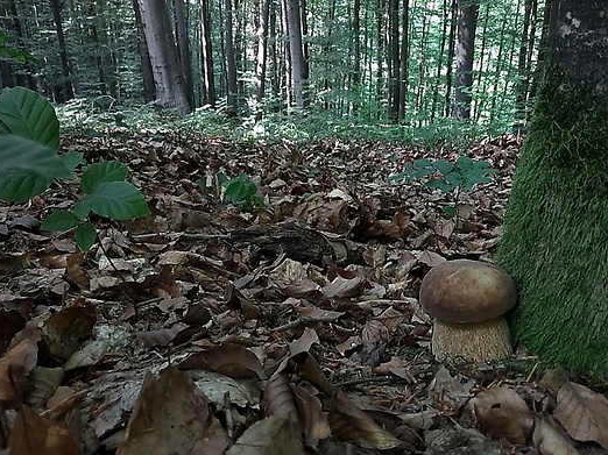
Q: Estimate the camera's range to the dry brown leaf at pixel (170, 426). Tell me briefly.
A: Depth: 20.8 in.
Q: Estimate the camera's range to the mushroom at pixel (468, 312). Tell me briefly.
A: Depth: 27.2 in.
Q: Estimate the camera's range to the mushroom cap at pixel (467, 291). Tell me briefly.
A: Depth: 27.4 in.
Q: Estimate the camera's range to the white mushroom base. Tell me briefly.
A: Depth: 28.2 in.
